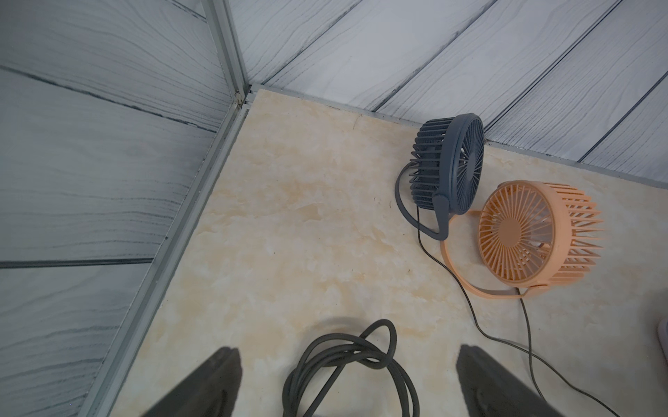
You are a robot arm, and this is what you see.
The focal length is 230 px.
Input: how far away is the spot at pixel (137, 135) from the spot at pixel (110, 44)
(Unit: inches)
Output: 3.3
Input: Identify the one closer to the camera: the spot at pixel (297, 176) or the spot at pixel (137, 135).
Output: spot at pixel (137, 135)
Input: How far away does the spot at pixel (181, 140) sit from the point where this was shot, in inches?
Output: 13.9
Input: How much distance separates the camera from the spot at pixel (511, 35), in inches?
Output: 13.4
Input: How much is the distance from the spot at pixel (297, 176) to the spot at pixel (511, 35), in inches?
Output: 14.6
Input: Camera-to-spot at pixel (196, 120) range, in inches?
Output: 14.7
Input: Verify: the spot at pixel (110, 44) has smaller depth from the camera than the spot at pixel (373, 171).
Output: Yes
